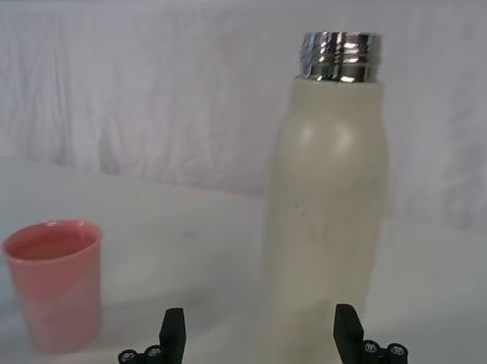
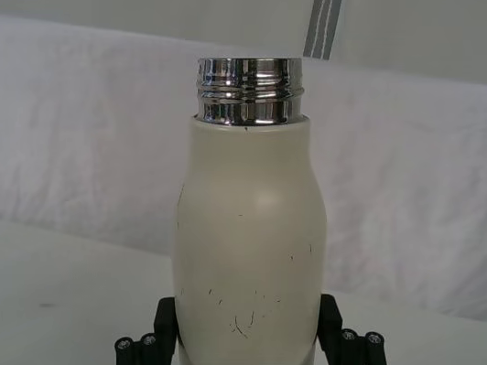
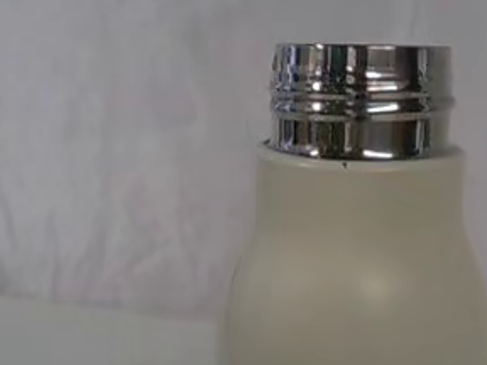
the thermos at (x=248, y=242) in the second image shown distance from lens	12.6 centimetres
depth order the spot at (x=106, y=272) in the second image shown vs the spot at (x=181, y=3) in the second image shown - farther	the spot at (x=181, y=3) in the second image shown
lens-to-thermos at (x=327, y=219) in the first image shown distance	18.2 centimetres
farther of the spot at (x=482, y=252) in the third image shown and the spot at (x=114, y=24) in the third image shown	the spot at (x=114, y=24) in the third image shown
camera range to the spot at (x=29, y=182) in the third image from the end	66.3 centimetres
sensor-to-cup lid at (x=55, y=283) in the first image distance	25.3 centimetres
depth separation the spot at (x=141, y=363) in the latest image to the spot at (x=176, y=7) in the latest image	9.6 centimetres
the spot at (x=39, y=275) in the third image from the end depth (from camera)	24.7 centimetres
